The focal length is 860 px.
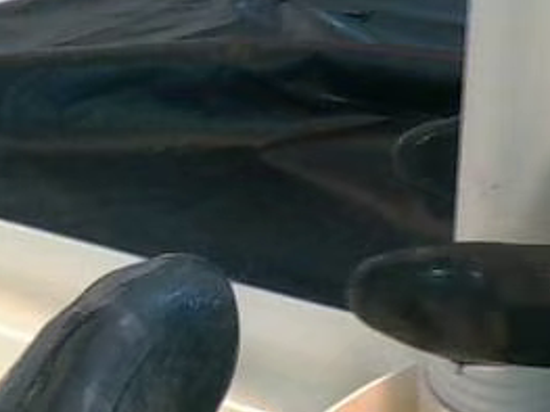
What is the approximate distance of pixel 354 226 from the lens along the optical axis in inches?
14.07

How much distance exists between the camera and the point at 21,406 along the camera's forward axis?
6.9cm

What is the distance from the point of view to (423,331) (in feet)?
0.60

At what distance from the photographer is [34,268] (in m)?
0.29

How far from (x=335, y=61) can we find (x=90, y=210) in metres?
0.15

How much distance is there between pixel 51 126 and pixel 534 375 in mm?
292

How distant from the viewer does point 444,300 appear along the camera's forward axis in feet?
0.59

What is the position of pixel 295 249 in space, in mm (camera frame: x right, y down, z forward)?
(9, 18, 348)

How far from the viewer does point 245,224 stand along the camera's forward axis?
14.46 inches

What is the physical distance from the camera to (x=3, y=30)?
0.61 metres

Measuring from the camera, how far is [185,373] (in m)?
0.08

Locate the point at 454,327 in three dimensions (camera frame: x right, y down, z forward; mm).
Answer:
(38, 26, 179)

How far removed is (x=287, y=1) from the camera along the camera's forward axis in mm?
675

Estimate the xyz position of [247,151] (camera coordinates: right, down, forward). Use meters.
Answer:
(-0.012, -0.025, 0.416)
